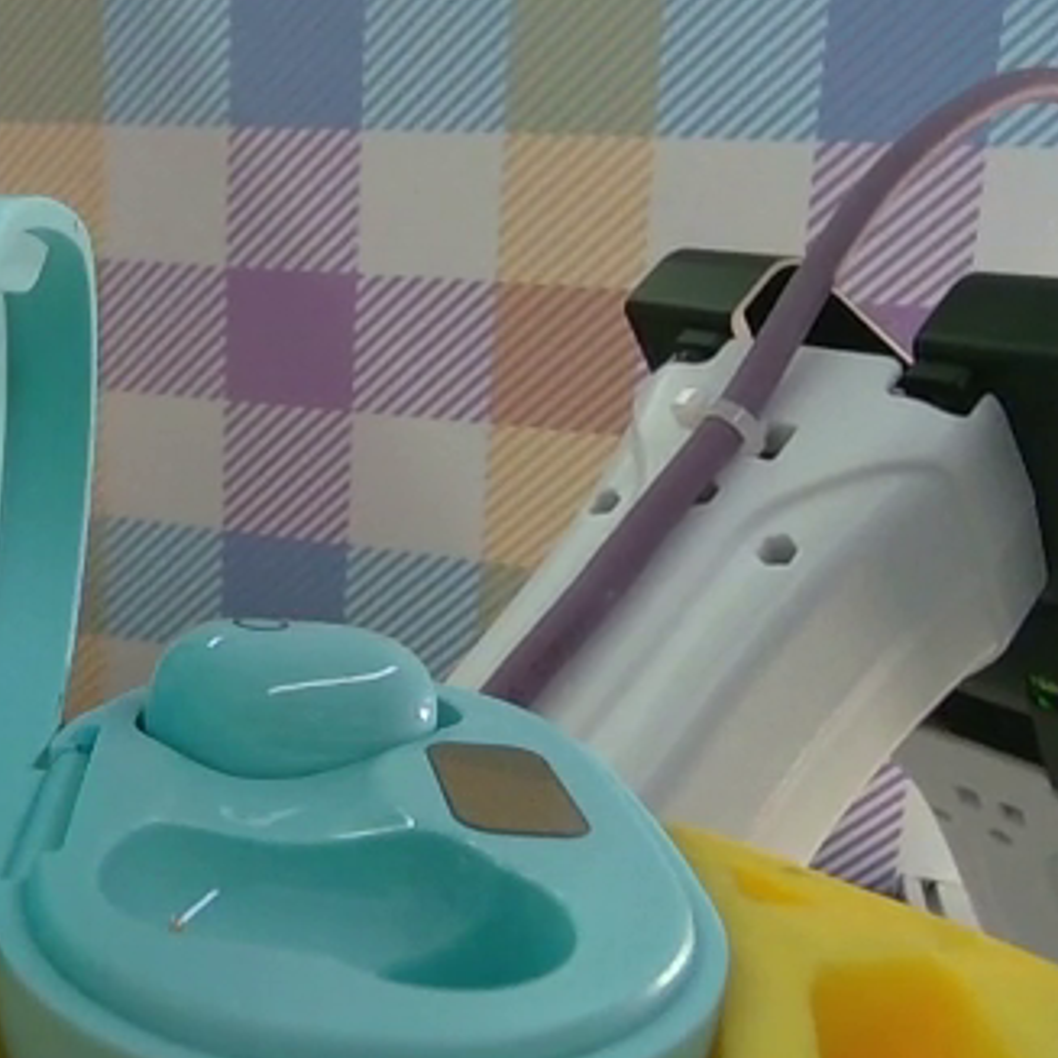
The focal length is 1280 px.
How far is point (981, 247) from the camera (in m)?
0.69
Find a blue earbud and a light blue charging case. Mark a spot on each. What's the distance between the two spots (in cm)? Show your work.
Blue earbud: pixel (257, 700), depth ~ 8.5 cm
Light blue charging case: pixel (438, 1017), depth ~ 5.4 cm
Difference across the image ~ 1.2 cm
Depth difference = 8.5 - 5.4 = 3.1 cm
Straight-line distance = sqrt(difference across the image**2 + depth difference**2) = sqrt(1.2**2 + 3.1**2) = 3.3 cm
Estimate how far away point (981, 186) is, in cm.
68.3
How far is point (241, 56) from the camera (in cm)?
79.4
